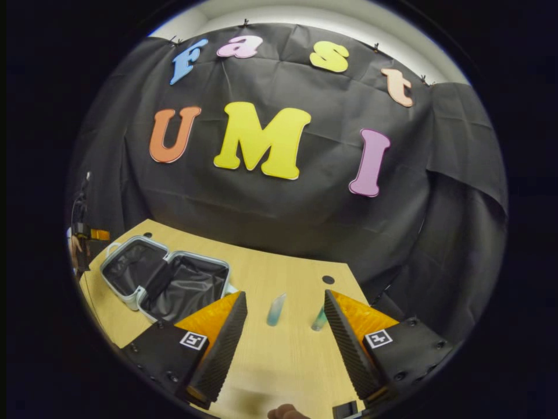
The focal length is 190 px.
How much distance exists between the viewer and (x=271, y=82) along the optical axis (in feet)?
2.027

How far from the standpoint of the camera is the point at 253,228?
31.47 inches

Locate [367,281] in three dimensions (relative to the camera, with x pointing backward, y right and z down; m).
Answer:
(-0.884, 0.499, 0.469)

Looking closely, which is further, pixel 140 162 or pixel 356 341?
pixel 140 162

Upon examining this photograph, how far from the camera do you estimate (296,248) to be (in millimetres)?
825

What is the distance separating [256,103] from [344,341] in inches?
32.84

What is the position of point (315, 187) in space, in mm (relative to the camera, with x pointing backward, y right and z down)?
(-713, 146, -101)

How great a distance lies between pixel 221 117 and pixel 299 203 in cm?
54.0

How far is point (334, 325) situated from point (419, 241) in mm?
1038

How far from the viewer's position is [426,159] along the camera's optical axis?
725 mm

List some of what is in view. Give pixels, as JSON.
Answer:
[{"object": "suitcase", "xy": [131, 267]}]

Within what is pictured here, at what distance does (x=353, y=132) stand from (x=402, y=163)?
0.309 m

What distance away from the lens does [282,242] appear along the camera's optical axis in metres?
0.818

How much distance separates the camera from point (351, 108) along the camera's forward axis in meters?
0.649

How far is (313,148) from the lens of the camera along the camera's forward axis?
685mm

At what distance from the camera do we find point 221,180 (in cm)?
73.6

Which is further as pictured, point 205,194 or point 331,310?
point 205,194

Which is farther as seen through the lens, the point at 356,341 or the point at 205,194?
the point at 205,194
